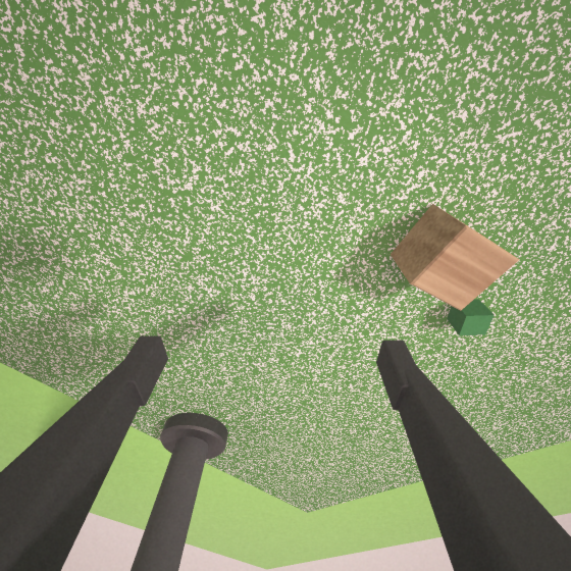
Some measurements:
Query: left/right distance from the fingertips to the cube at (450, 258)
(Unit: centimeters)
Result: 11 cm to the right
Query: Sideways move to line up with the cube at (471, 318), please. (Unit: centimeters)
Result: 16 cm to the right
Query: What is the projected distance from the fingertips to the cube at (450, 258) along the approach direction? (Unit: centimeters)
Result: 6 cm
